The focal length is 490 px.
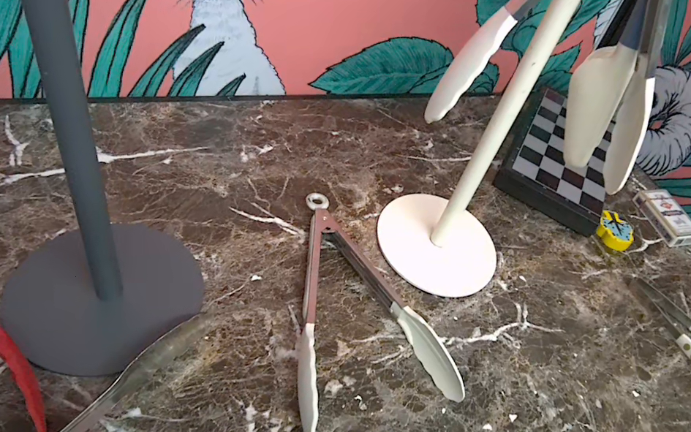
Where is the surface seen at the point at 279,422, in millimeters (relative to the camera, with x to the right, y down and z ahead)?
(-48, 149, 380)

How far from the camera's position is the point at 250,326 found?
1.414ft

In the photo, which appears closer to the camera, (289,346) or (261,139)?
(289,346)

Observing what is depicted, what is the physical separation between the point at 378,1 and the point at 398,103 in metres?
0.129

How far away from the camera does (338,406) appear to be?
395 mm

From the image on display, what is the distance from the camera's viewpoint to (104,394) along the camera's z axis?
0.364 metres

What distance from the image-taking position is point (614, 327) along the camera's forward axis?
1.673 feet

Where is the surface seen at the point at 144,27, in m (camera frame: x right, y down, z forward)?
(-0.215, -0.192, 0.589)

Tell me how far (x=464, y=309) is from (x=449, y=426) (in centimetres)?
12.2

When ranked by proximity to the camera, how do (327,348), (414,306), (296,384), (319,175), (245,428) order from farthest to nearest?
(319,175) → (414,306) → (327,348) → (296,384) → (245,428)

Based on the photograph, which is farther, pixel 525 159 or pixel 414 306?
pixel 525 159

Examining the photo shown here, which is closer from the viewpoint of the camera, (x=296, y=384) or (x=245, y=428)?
(x=245, y=428)

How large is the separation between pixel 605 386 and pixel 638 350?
0.075 m

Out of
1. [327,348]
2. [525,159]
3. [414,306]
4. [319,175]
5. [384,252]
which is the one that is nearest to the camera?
[327,348]

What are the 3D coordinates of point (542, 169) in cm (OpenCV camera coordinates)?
(26.6, -5.9, 63.2)

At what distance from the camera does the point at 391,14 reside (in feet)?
2.248

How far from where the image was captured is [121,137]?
1.815ft

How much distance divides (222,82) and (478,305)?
0.417m

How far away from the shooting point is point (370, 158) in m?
0.618

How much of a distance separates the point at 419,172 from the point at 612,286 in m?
0.272

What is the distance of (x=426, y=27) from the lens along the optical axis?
720 millimetres

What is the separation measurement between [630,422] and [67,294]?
0.504m

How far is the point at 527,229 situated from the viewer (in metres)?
0.592
